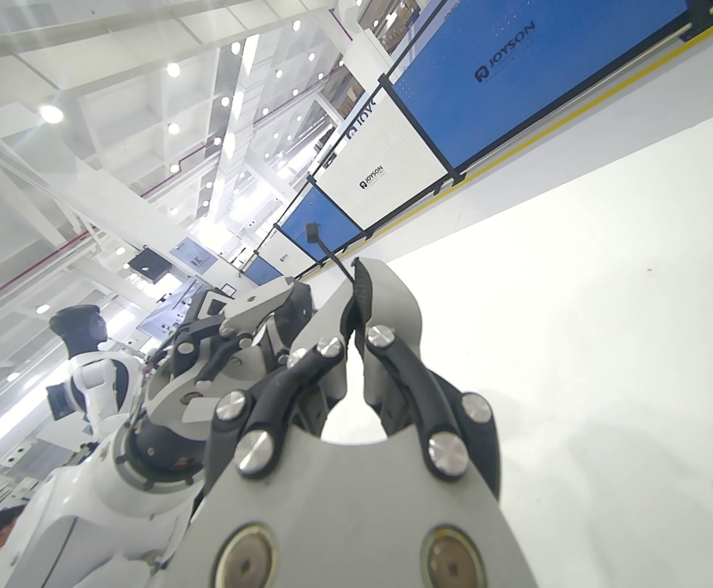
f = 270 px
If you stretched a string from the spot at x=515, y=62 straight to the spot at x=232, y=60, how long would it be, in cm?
757.2
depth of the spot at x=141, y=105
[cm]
530.3
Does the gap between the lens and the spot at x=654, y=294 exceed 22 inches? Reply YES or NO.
NO
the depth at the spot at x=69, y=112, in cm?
429.4
